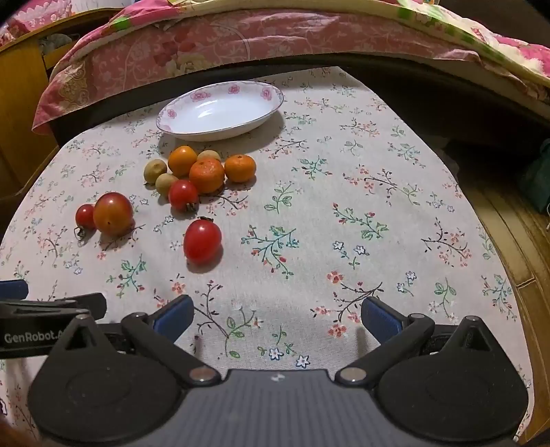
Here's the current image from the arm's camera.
the spot at pixel (238, 320) or the spot at pixel (217, 171) nearer camera - the spot at pixel (238, 320)
estimated depth of the spot at pixel (252, 185) - 26 centimeters
depth reading for the spot at pixel (202, 175) - 23 centimeters
extra camera distance the spot at pixel (279, 291) compared to the spot at pixel (326, 359) - 3 centimeters
the spot at pixel (265, 348) distance from viewpoint - 16 centimeters
